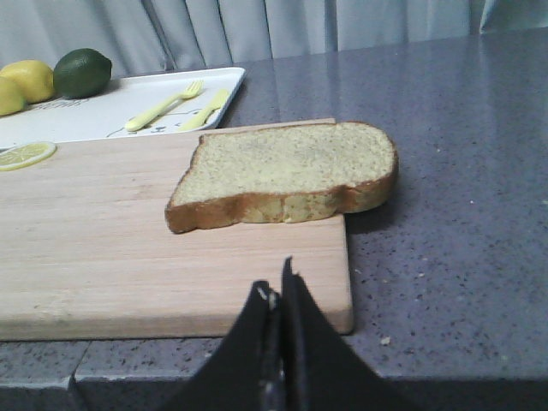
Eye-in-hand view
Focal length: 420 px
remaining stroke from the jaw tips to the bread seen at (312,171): 153 mm
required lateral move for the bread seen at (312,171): right
